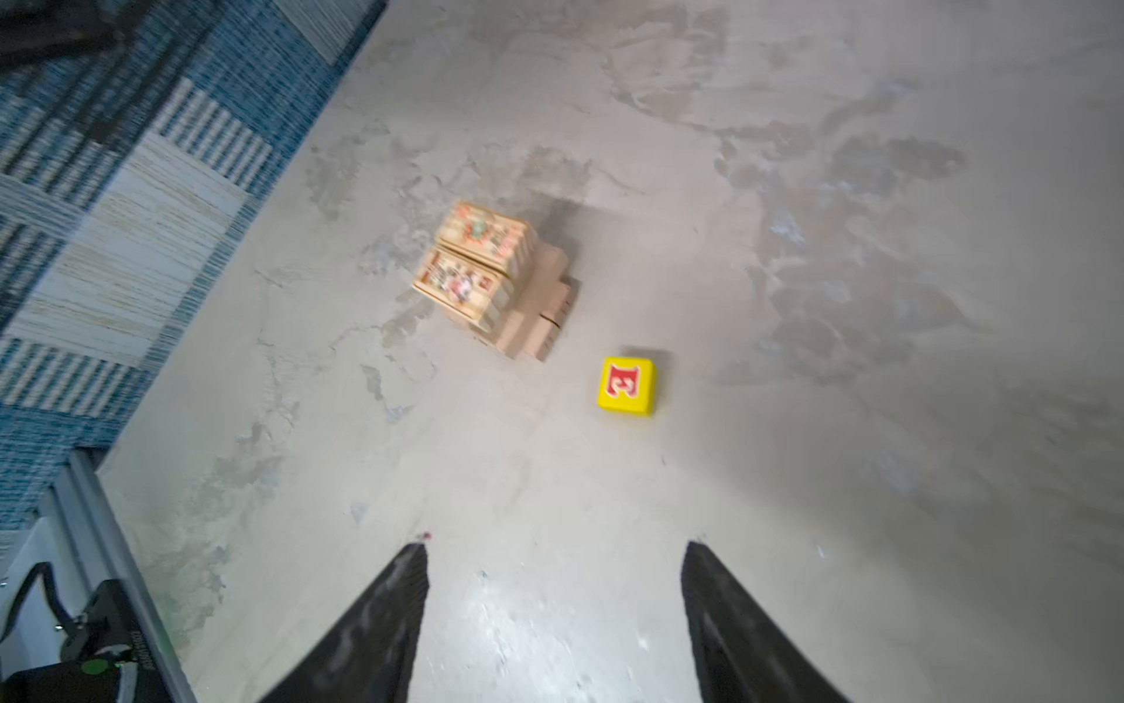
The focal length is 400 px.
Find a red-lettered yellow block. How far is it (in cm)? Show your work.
Pixel: (626, 393)
Edges: (600, 381), (654, 388)
Span in the image = √((654 − 600)² + (388 − 381)²) = 54 px
Physical span ≈ 3.1 cm
Distance from the camera = focal length × physical span ÷ span in the image = 400 × 3.1 ÷ 54 = 23.0 cm
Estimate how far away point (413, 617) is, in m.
0.09
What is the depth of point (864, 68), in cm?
24.9
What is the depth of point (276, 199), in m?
0.49
